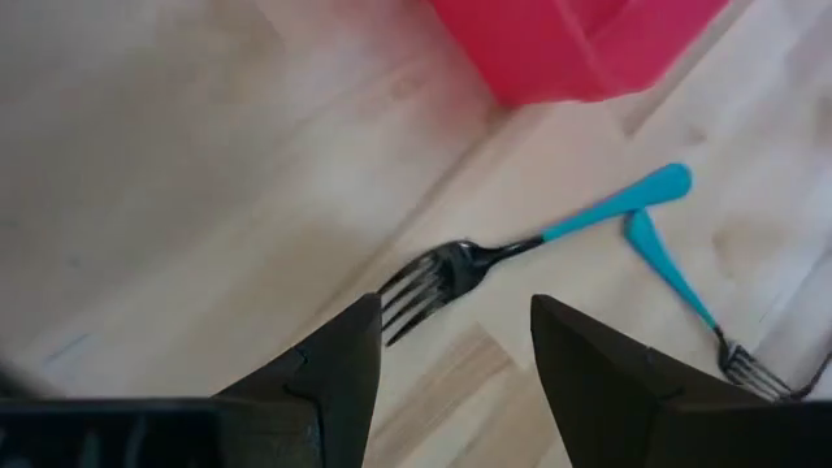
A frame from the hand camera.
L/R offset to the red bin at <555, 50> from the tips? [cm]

3.6cm to the right.

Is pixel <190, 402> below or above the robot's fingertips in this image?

Below.

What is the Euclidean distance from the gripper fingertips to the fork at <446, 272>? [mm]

About 80mm.

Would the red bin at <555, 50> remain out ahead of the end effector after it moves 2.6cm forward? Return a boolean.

True

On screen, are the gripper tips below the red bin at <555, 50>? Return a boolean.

True.

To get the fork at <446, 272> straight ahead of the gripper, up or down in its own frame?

Down.

